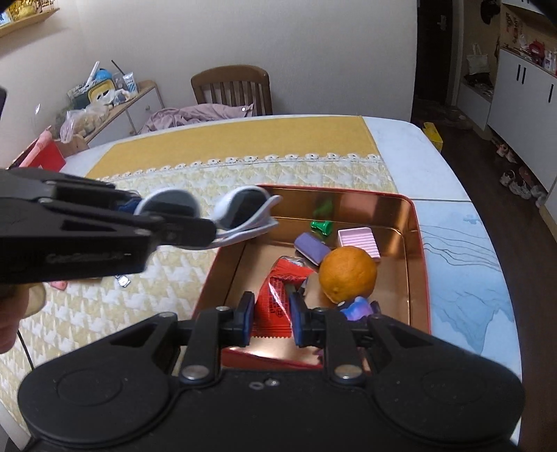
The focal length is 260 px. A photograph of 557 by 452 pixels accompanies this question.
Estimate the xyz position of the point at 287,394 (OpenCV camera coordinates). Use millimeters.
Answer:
(3, 34, 49)

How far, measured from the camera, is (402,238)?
26.9cm

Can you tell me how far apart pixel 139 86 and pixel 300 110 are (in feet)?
2.73

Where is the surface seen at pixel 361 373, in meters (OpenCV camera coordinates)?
(0.021, 0.033, 0.054)

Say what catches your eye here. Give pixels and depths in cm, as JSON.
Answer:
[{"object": "red sachet", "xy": [274, 306], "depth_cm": 13.9}, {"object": "red tin", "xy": [423, 275], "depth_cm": 19.1}]

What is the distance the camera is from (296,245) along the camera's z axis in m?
0.28

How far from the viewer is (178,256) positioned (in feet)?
1.04

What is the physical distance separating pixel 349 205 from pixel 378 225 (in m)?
0.05

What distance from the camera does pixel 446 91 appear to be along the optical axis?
2.11m

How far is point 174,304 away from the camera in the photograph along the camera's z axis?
0.886 feet

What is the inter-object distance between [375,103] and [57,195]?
131.2 centimetres

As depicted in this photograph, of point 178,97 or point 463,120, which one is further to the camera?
point 463,120

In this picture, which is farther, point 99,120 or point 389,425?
point 99,120

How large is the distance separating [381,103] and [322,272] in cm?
119.9

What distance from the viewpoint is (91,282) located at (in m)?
0.31

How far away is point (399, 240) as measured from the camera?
273mm

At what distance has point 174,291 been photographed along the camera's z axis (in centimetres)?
28.1

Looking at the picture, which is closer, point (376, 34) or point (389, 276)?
point (389, 276)
